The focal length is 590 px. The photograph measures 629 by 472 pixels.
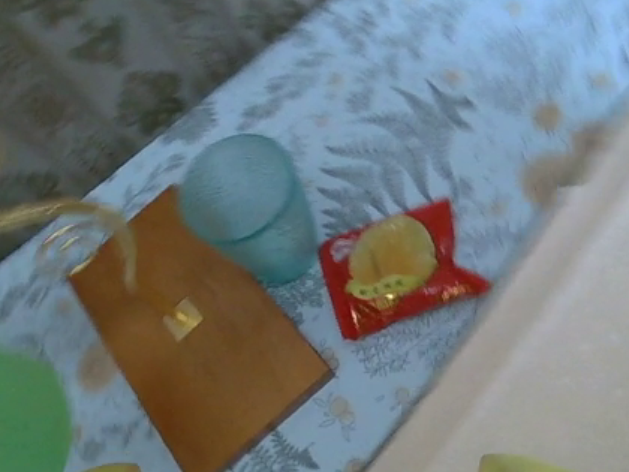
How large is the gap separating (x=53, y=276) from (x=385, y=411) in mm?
313

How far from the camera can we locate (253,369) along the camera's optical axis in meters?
0.393

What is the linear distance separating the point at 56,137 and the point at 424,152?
1.011 feet

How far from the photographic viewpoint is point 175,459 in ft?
1.249

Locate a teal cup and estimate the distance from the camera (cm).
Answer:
(249, 207), 35.2 cm

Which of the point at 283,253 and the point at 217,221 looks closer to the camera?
the point at 217,221

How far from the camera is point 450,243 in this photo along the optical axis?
0.396m

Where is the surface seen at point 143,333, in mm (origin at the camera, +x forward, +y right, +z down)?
(430, -128, 73)

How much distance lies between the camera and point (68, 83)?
0.472 meters

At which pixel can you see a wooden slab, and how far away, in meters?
(196, 349), 0.411 meters

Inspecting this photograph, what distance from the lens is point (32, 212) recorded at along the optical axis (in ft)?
0.943

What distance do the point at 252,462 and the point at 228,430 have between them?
0.028 metres

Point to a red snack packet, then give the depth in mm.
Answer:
(399,267), 385 mm

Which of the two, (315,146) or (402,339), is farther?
(315,146)

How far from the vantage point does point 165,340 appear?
1.383 ft

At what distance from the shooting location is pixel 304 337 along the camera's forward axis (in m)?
0.411

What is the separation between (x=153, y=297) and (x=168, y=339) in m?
0.038

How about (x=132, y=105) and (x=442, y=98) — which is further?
(x=132, y=105)

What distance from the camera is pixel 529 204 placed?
408 mm

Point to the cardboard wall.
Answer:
(563, 364)

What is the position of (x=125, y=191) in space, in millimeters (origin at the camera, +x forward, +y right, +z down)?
(520, -169, -40)
